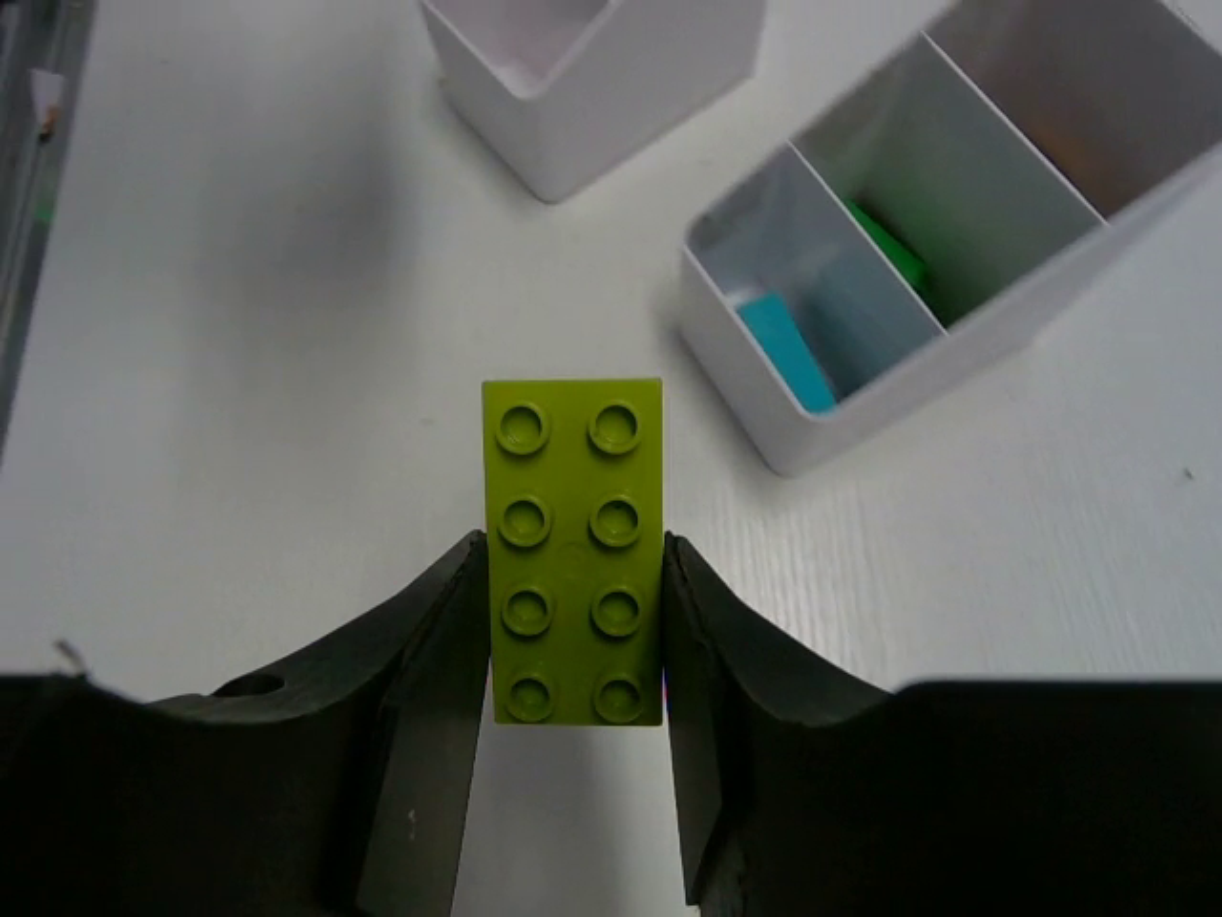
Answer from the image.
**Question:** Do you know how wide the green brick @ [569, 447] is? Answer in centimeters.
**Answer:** 3.0 centimeters

